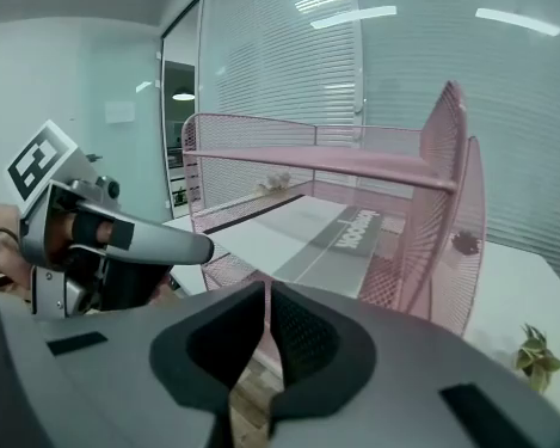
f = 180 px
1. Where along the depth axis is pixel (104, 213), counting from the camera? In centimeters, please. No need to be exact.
Its depth is about 9 cm.
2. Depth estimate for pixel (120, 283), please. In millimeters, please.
109 mm.
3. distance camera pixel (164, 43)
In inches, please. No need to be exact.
I'd say 45 in.
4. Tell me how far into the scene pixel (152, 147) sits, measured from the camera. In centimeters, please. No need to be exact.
It's roughly 152 cm from the lens.
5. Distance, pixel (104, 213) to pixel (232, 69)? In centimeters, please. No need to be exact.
Roughly 112 cm.
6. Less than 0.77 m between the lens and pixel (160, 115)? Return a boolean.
false
